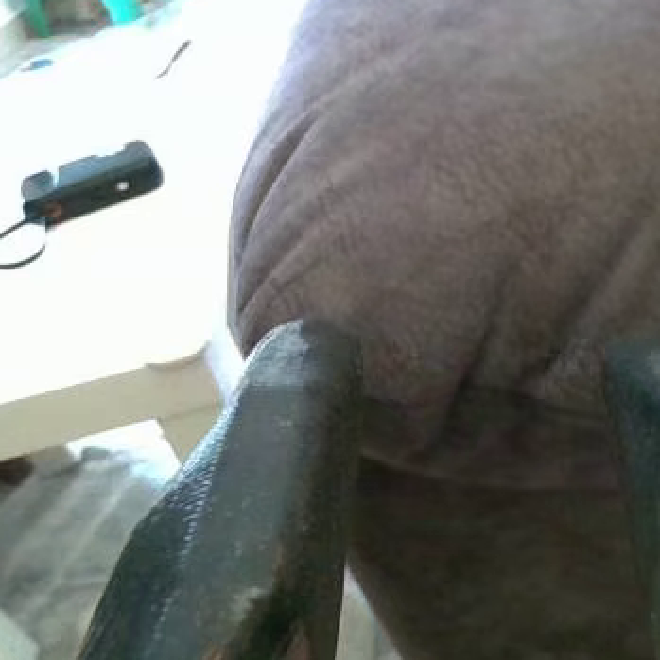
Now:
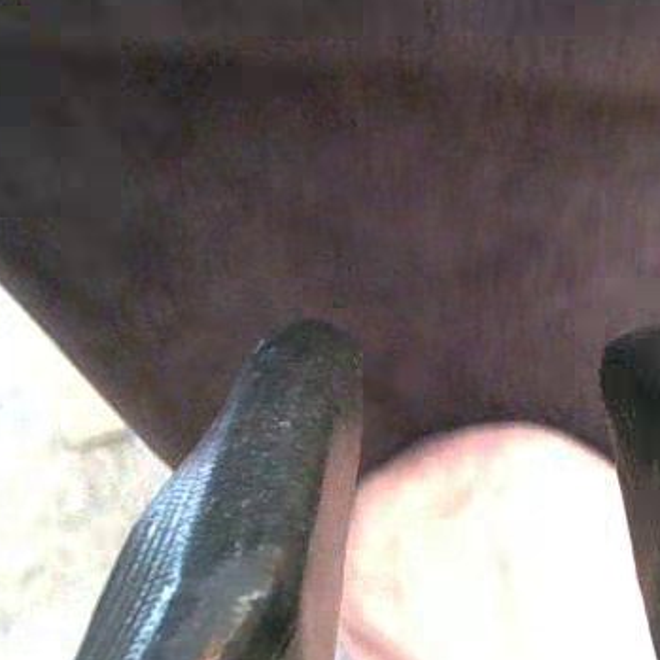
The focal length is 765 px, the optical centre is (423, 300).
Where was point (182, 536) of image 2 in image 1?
on the gripper
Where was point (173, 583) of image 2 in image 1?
on the gripper
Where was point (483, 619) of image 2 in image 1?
out of view
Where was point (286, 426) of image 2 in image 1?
on the gripper
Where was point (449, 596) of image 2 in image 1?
out of view
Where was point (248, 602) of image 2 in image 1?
on the gripper
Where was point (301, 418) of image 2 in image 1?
on the gripper
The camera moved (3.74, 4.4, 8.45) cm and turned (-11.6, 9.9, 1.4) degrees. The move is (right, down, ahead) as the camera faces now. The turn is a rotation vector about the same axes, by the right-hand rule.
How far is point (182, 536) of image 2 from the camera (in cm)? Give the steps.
Same point in image 1: it moves with the camera, so can't triangulate
Depth by eye ≈ 5.8 cm
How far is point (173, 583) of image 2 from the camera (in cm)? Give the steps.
Same point in image 1: it moves with the camera, so can't triangulate
Depth by eye ≈ 5.5 cm
